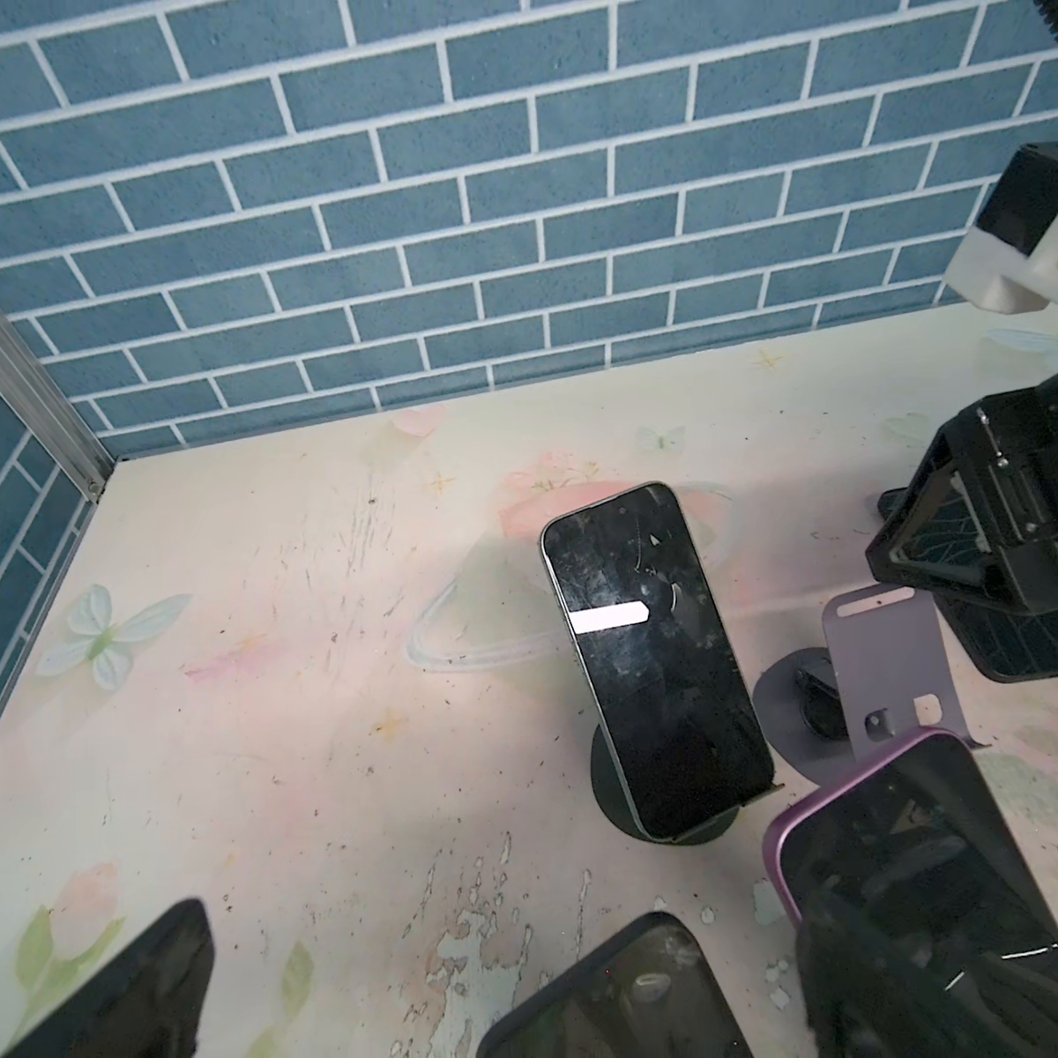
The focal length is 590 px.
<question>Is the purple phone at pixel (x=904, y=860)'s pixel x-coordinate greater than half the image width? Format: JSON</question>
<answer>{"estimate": "yes"}</answer>
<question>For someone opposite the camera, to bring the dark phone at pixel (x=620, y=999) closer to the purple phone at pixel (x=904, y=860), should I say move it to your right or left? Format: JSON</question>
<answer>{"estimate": "left"}</answer>
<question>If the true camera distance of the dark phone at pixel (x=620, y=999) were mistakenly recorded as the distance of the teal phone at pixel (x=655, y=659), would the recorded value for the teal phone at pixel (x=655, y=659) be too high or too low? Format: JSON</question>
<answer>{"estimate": "too low"}</answer>
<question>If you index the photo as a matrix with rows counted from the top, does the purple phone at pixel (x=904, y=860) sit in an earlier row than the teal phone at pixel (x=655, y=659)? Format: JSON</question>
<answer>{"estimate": "no"}</answer>
